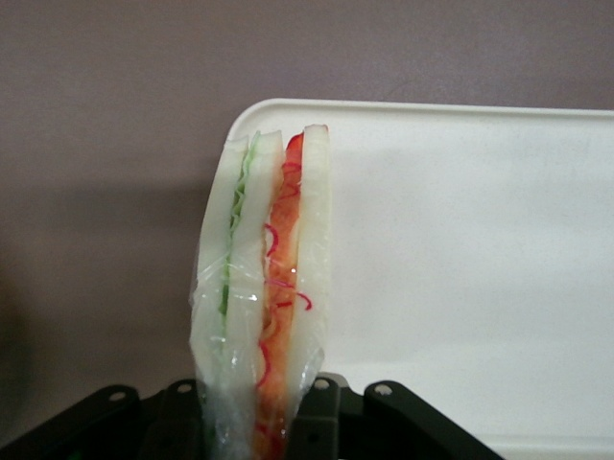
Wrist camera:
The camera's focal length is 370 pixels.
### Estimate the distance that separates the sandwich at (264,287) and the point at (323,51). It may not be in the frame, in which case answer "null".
Approximately 165 mm

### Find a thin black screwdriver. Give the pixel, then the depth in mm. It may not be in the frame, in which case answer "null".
null

